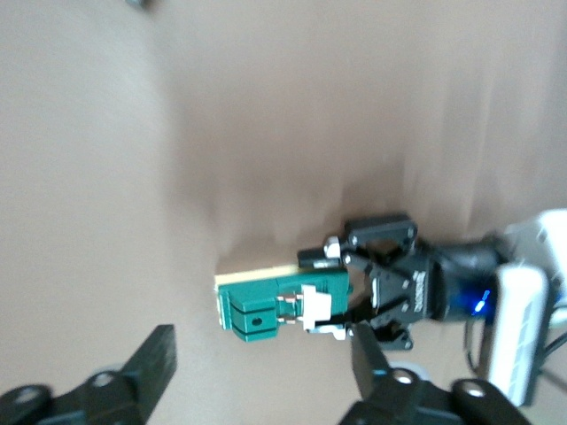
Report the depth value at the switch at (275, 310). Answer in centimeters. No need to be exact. 29 cm.
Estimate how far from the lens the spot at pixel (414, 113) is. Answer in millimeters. 302 mm.
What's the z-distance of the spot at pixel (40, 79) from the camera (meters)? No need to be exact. 0.23 m.
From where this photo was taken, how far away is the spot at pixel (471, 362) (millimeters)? 335 mm.
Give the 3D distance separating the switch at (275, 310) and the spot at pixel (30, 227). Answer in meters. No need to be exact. 0.20 m.
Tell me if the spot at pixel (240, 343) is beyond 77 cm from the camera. No.
